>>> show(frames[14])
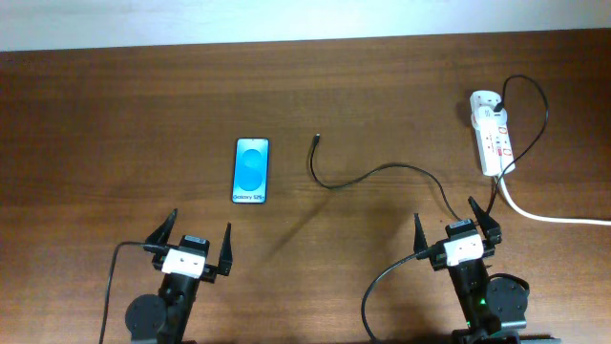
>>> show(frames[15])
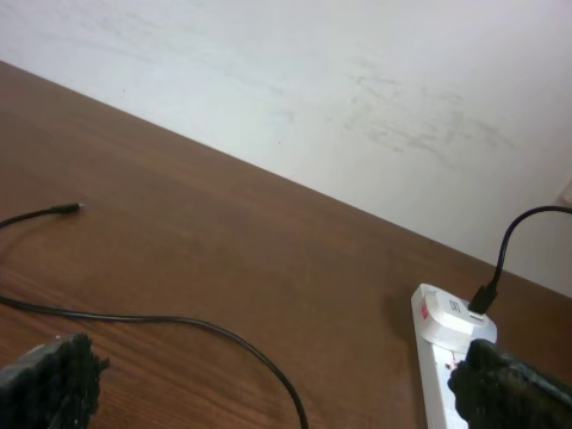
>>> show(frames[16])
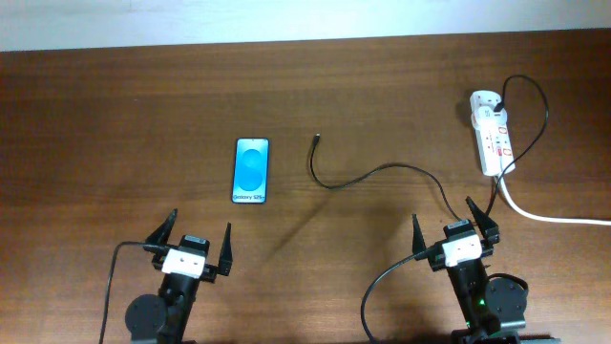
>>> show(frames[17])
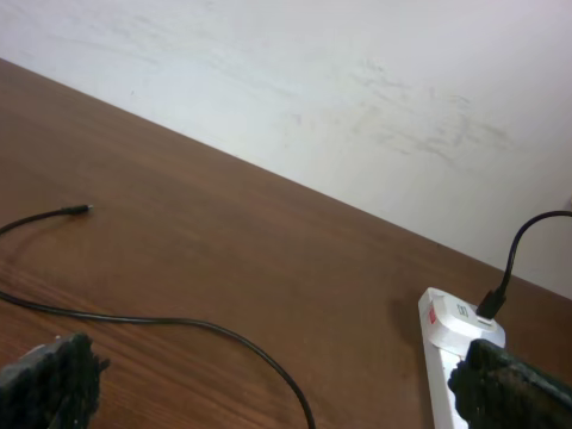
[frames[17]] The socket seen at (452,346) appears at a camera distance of 35.3 cm.
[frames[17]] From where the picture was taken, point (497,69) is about 51.7 cm away.
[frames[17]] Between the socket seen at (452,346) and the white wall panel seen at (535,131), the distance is 35.9 cm.
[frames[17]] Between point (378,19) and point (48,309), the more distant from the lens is point (378,19).
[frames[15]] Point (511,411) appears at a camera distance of 7.5 cm.
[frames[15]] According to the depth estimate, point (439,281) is 52.4 cm from the camera.
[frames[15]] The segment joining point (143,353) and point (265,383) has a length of 9.2 cm.
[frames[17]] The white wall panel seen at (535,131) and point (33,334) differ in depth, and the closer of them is point (33,334).
